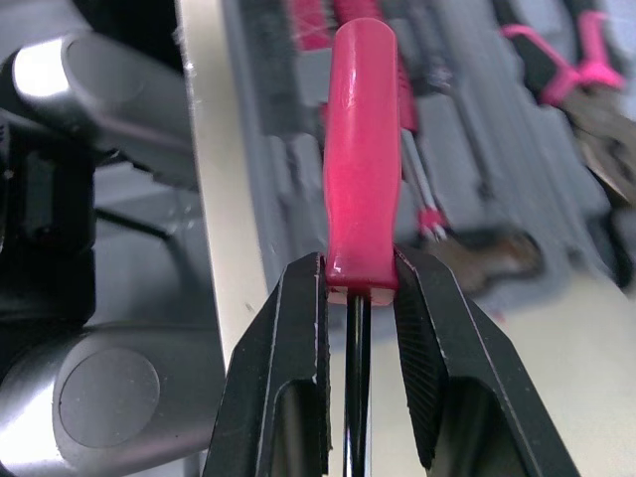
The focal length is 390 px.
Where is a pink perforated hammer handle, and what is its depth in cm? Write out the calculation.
Location: (363, 173)
Endpoints: (325, 160), (399, 160)
Size in the image = 399 - 325 = 74 px
Actual size ≈ 1.9 cm
Depth = focal length * actual size / size in the image = 390 * 1.9 / 74 = 10.0 cm
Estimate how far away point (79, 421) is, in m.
0.21
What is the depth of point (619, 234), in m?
0.15
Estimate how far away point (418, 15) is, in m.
0.19
